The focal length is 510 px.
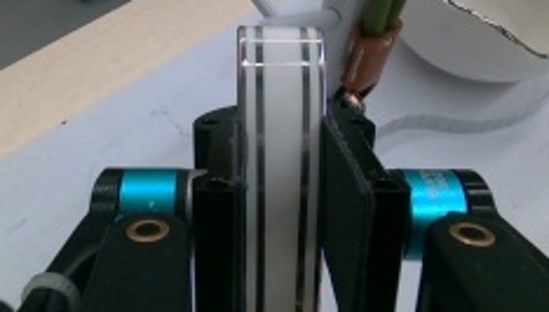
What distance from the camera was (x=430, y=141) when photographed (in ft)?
1.12

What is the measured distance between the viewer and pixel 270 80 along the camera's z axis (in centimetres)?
9.2

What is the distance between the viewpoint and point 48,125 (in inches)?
13.67

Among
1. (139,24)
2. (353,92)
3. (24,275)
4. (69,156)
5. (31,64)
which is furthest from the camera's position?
(139,24)

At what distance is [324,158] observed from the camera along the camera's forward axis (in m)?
0.10

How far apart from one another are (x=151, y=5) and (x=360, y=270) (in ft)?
1.21

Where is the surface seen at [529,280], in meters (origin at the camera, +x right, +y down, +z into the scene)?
(0.031, 0.015, 0.066)

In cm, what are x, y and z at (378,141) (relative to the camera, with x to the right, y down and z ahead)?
(6.7, -1.0, 33.8)

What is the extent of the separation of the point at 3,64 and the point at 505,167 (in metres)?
1.12

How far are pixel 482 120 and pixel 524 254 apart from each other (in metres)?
0.29

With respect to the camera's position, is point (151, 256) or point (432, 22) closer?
point (151, 256)

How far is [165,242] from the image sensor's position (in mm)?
70

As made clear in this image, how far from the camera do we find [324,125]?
95 millimetres

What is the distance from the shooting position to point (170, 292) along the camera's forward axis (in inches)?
2.39

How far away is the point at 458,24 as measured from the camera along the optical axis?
0.927ft

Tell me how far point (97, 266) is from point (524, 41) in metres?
0.37

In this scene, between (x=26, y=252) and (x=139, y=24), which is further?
(x=139, y=24)
